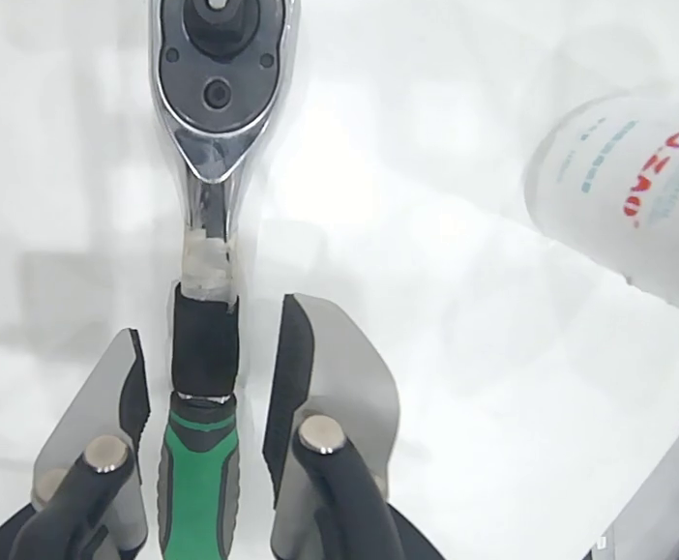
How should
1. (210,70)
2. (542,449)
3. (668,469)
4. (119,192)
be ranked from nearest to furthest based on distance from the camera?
(210,70) < (119,192) < (542,449) < (668,469)

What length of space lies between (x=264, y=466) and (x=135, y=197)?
112mm

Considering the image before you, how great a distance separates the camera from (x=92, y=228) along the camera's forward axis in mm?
129

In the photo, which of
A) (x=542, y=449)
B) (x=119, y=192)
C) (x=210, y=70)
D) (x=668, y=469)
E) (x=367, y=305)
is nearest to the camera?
(x=210, y=70)

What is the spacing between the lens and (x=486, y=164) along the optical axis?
14.2cm

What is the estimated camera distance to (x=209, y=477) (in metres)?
0.135

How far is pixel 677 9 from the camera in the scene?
5.27 inches

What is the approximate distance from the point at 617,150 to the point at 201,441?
12.7 centimetres

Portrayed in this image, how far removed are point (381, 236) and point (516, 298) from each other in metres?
0.049

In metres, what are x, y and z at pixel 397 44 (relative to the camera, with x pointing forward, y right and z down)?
(0.126, 0.014, -0.058)

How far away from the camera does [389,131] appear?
0.134 meters

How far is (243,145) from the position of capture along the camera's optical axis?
105 mm

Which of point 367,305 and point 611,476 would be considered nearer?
point 367,305

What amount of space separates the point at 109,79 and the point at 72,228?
0.044 meters

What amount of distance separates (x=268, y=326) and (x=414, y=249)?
0.168 feet

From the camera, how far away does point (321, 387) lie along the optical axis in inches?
3.89

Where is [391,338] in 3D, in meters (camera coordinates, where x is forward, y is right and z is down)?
(0.160, 0.016, 0.021)

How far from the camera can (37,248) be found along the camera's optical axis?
0.128 meters

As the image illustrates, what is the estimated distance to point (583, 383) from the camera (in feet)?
0.583

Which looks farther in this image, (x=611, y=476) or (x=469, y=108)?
(x=611, y=476)

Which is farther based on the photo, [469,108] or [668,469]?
[668,469]

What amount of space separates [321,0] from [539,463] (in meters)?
0.175

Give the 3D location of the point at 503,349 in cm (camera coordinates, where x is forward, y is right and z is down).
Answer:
(16.8, 5.3, 2.5)
